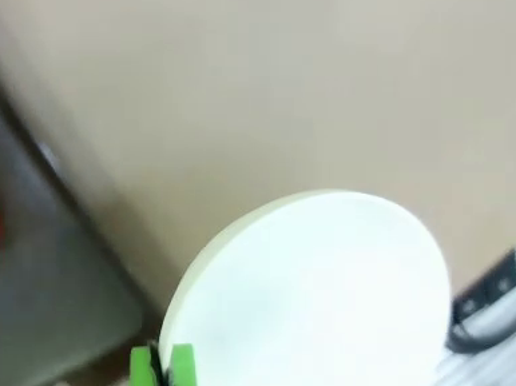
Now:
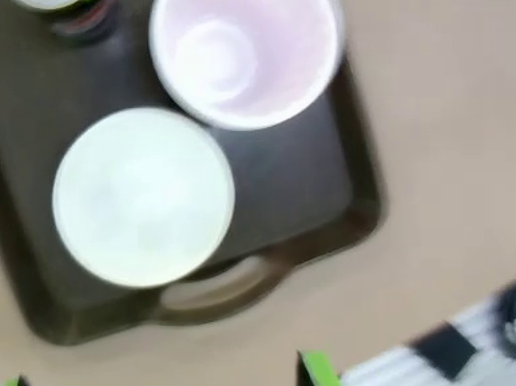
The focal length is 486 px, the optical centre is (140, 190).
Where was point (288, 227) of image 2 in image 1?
[86, 353]
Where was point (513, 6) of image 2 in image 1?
[345, 10]
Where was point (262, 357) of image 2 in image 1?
out of view
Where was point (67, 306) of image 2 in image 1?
out of view
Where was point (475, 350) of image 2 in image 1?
hidden
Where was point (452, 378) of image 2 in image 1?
out of view
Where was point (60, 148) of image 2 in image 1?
out of view
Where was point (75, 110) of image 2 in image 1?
out of view
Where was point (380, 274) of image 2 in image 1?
hidden
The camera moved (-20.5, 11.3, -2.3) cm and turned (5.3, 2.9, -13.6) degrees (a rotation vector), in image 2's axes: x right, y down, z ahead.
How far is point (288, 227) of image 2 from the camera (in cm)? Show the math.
Match in image 1: (86, 353)
Lens distortion: too large to triangulate
Estimated depth ≈ 36.3 cm
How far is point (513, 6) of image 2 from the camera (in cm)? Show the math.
Match in image 1: (345, 10)
Lens distortion: too large to triangulate
Estimated depth ≈ 33.7 cm
